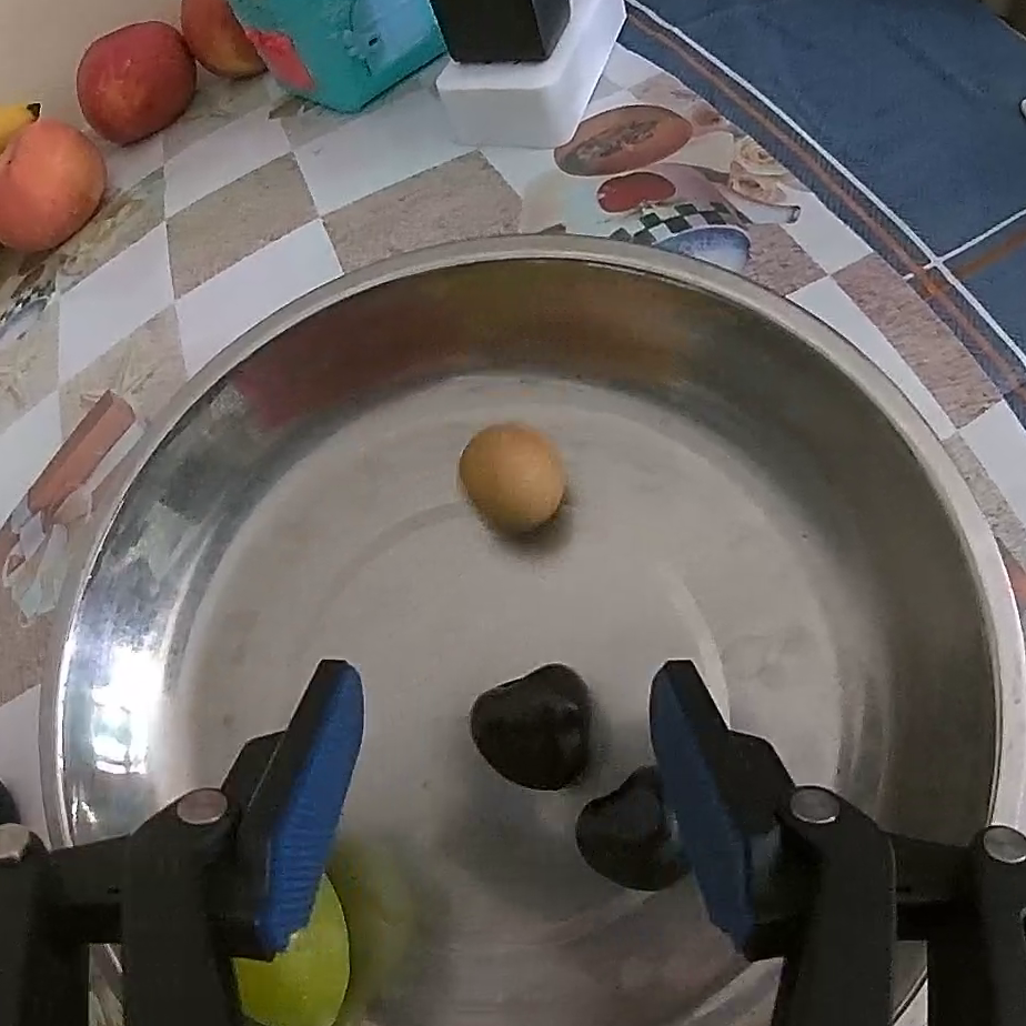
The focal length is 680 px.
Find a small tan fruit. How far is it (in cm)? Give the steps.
Pixel: (514, 479)
Edges: (469, 442), (560, 517)
Span in the image = sqrt((560 - 469)^2 + (517 - 442)^2) = 118 px
Physical span ≈ 2.9 cm
Depth = focal length * physical span / span in the image = 680 * 2.9 / 118 = 16.7 cm
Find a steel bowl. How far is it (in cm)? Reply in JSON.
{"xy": [993, 584], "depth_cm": 10.9}
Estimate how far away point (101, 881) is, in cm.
6.5
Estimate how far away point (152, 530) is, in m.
0.17
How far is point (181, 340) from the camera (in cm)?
23.0
